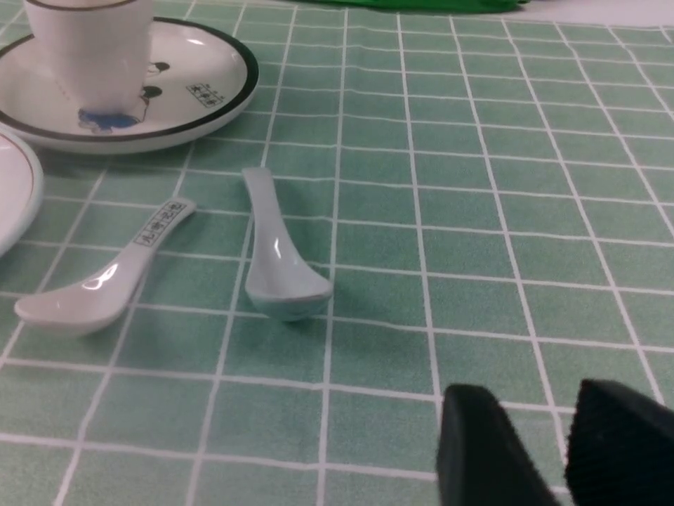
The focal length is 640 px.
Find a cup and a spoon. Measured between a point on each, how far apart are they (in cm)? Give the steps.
Cup: at (93, 32), depth ~ 37.5 cm
Spoon: at (74, 310), depth ~ 28.6 cm
Gap in the image plane ~ 15.8 cm
Depth gap = 37.5 - 28.6 = 8.9 cm
Distance = sqrt(gap in the image plane**2 + depth gap**2) = sqrt(15.8**2 + 8.9**2) = 18.1 cm
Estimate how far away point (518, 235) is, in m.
0.361
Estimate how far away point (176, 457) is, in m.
0.251
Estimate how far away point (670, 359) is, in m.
0.297
